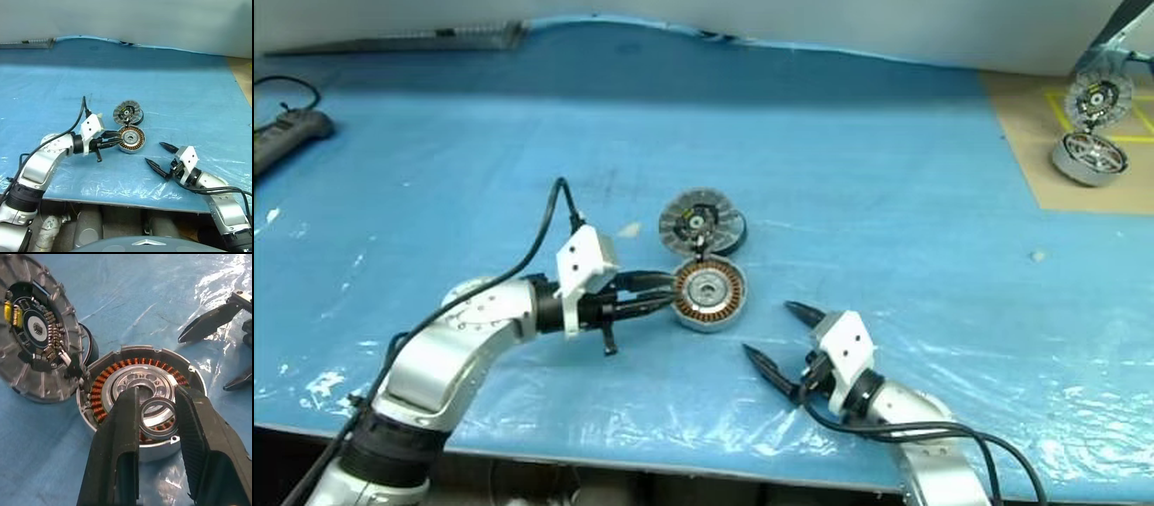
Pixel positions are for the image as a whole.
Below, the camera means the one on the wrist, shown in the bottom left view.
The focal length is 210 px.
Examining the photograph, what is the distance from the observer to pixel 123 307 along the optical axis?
28.6cm

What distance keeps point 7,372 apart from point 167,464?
0.11m

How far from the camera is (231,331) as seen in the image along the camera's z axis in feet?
0.81

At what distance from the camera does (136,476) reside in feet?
0.21

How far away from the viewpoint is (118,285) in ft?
1.07

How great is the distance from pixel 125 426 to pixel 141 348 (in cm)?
11.8

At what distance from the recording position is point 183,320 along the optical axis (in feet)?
0.88

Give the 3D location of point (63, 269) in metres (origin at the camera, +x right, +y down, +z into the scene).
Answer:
(-0.110, -0.195, 0.365)

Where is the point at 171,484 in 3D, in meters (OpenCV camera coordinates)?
(0.030, 0.068, 0.132)

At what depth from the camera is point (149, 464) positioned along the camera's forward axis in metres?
0.14

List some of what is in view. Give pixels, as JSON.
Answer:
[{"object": "small silver ring", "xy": [158, 419]}]

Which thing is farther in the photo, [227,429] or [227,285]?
[227,285]

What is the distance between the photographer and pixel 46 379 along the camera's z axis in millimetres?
124

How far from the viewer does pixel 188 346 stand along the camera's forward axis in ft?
0.76

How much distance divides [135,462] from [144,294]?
296 mm

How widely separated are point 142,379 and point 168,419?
0.133 ft

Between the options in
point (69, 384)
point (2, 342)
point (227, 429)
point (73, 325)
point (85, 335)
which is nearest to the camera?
point (227, 429)

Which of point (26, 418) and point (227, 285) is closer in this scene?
point (26, 418)
